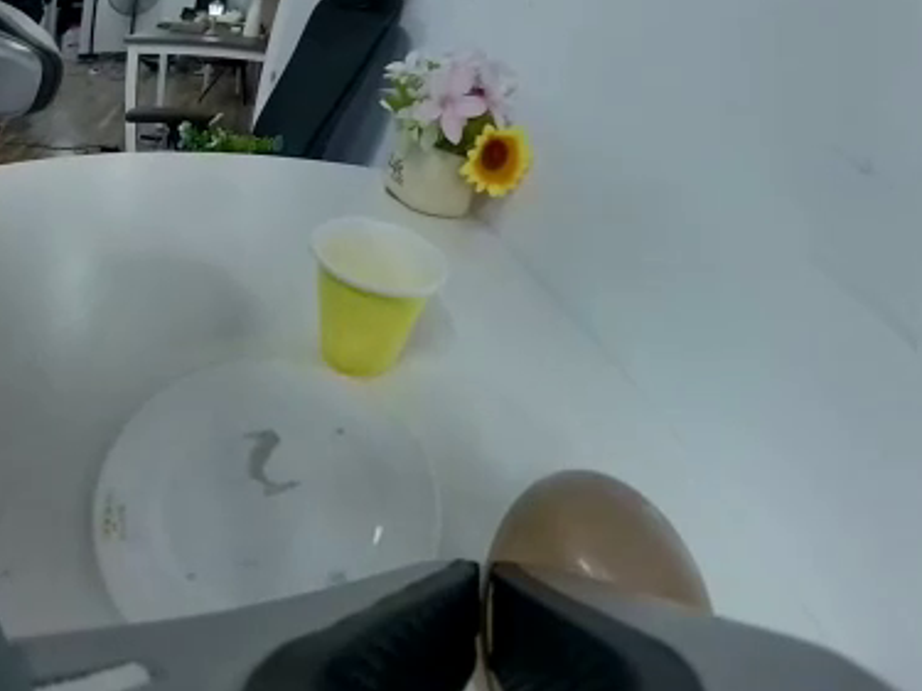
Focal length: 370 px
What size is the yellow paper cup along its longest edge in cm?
8.9 centimeters.
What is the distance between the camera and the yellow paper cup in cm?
20.4 centimeters.
